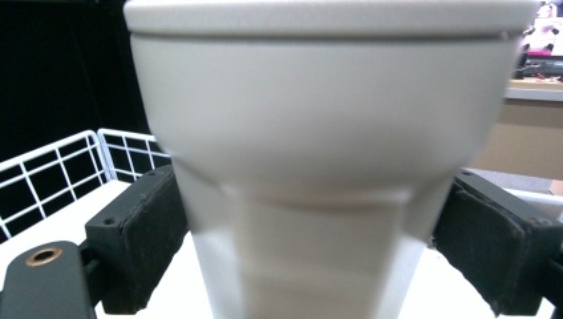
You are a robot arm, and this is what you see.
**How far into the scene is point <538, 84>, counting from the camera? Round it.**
1.17 meters

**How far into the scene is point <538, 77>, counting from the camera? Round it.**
1.23 meters

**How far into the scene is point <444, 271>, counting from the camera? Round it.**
0.17 meters

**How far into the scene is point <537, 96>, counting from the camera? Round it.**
1.14 meters

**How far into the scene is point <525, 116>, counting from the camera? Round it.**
1.22 meters

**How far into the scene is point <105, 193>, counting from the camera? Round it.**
0.26 meters

